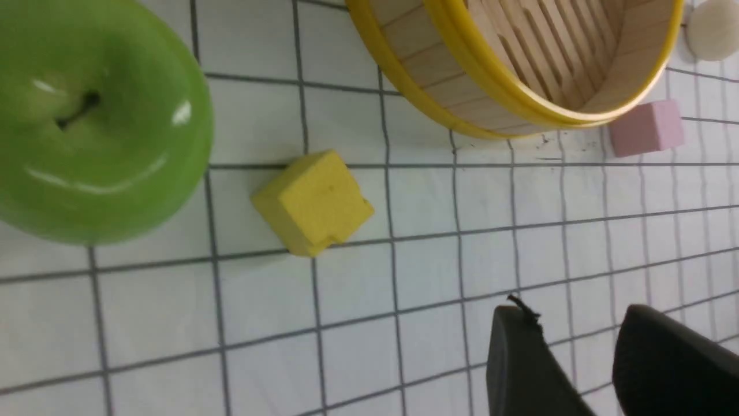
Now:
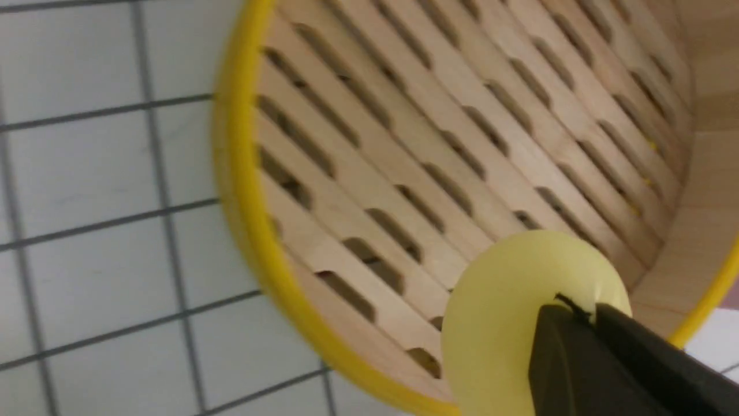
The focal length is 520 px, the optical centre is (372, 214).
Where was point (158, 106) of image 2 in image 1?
out of view
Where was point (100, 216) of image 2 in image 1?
out of view
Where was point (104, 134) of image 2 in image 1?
out of view
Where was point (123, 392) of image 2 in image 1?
[256, 47]
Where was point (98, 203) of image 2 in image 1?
out of view
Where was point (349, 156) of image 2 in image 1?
out of view
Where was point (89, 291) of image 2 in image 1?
out of view
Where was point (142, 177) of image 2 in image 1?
out of view
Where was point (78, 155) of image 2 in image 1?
out of view
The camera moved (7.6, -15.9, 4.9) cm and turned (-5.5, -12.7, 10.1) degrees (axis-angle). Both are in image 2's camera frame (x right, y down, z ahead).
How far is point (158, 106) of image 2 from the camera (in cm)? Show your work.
Same point in image 1: out of view, so can't triangulate
Depth ≈ 19.5 cm
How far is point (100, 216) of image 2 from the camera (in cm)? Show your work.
Same point in image 1: out of view, so can't triangulate
Depth ≈ 18.9 cm
